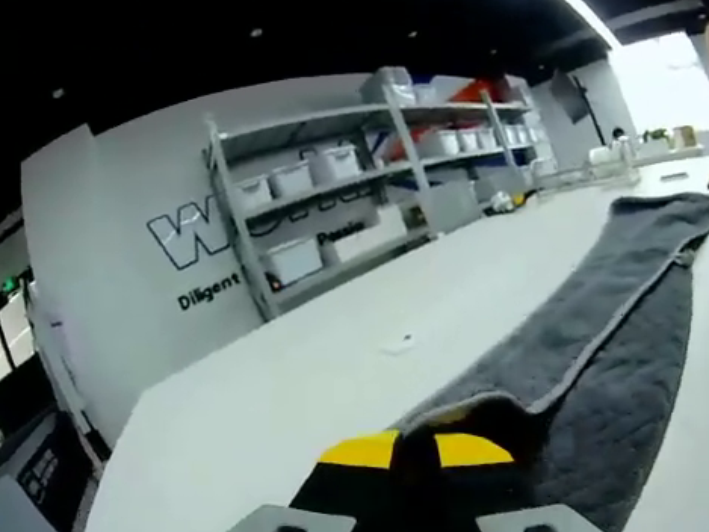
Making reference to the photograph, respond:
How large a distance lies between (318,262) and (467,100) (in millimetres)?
3503

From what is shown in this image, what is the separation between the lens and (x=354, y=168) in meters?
2.36

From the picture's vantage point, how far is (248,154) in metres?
2.49

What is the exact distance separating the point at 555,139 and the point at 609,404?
19.890 ft

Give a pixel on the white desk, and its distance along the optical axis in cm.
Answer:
[300, 368], 43.7 cm

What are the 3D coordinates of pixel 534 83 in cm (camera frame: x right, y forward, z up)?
(310.9, 455.1, 348.4)

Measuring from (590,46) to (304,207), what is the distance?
544.4 cm

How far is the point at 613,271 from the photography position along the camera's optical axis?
272 millimetres

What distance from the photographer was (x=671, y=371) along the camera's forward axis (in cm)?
11.3

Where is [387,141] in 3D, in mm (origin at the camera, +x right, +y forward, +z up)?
(315, 3246, 1335)

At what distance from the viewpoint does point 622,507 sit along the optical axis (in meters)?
0.07

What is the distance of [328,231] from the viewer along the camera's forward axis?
113.21 inches

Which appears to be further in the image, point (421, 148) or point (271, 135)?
point (421, 148)

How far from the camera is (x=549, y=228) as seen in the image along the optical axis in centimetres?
64.4

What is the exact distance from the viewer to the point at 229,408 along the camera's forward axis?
1.269 feet

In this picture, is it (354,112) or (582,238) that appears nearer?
(582,238)

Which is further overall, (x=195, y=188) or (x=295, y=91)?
(x=295, y=91)

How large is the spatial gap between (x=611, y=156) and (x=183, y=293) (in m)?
2.71
